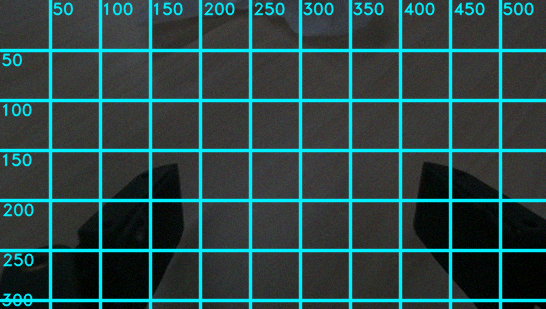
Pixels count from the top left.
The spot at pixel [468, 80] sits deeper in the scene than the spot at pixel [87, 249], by 0.108 meters.
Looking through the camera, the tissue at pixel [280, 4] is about 0.189 meters away.
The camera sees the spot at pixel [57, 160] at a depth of 0.126 meters.
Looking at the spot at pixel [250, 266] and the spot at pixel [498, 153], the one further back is the spot at pixel [498, 153].
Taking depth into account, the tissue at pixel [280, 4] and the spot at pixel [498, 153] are 0.141 meters apart.
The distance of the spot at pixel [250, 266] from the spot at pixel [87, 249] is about 0.061 meters.
